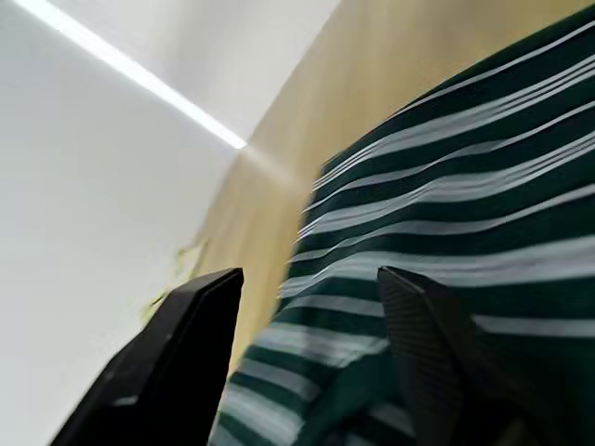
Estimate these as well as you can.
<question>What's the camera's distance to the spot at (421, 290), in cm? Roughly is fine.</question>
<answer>7</answer>
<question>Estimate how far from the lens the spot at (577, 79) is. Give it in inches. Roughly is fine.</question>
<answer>4</answer>
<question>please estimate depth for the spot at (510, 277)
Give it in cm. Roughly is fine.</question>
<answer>10</answer>
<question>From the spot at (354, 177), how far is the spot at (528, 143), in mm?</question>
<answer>101</answer>
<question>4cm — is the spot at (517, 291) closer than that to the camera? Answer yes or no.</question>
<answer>No.</answer>
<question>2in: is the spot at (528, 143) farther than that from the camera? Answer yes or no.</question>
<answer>Yes.</answer>
